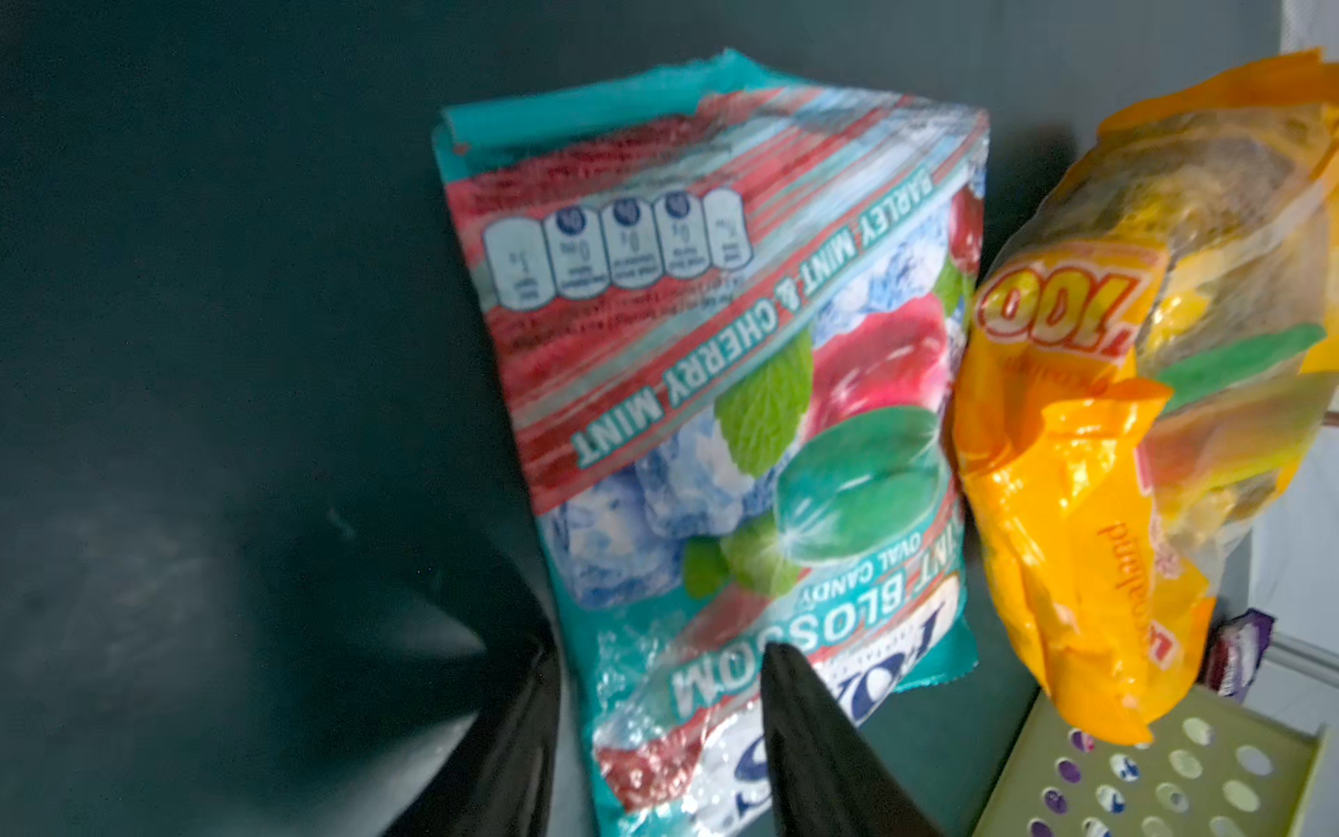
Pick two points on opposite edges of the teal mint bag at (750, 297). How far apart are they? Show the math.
True span ≈ 13.6 cm
Opposite edges: (693, 62), (852, 717)
Apparent span = √((852 - 693)² + (717 - 62)²) = 674 px
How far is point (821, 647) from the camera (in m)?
0.103
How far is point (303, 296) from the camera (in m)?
0.064
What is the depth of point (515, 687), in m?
0.081
